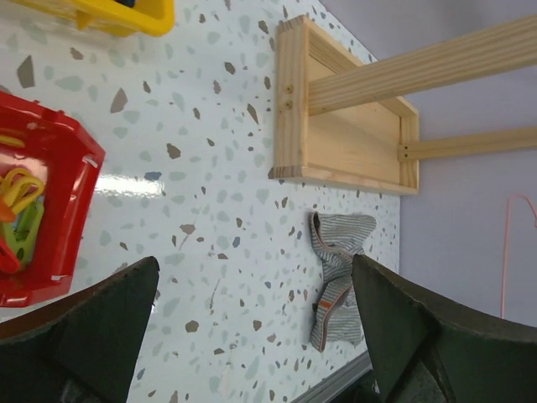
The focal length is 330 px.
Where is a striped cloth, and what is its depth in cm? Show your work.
Location: (338, 235)
Endpoints: (342, 216), (342, 339)
Size in pixels = 339 - 216 = 123 px
Actual size ≈ 24.9 cm
Distance from the camera = focal length · actual size / size in pixels = 330 · 24.9 / 123 = 66.8 cm
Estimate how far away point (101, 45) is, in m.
0.305
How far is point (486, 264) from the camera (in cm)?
80.4
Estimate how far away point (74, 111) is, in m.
0.286
